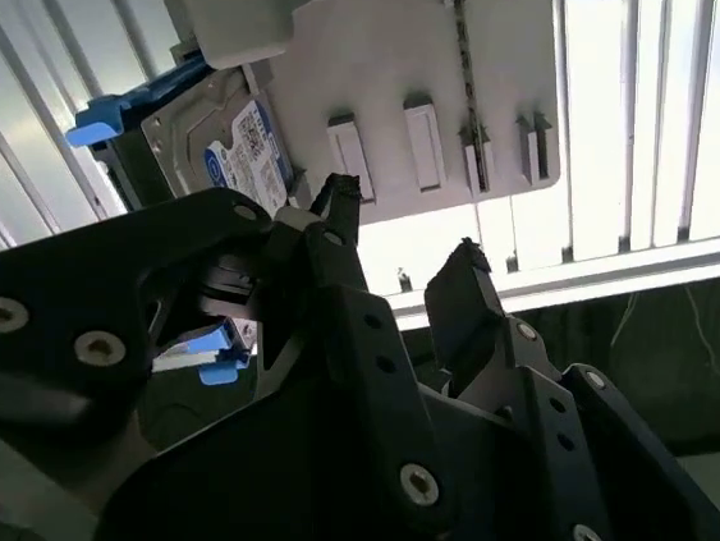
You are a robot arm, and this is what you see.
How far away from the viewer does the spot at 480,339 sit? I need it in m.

0.121 m

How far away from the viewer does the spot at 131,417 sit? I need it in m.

0.068 m

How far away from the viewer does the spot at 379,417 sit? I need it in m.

0.070 m

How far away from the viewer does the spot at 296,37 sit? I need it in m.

0.285 m

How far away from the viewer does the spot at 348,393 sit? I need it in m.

0.075 m

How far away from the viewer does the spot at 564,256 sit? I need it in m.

0.368 m

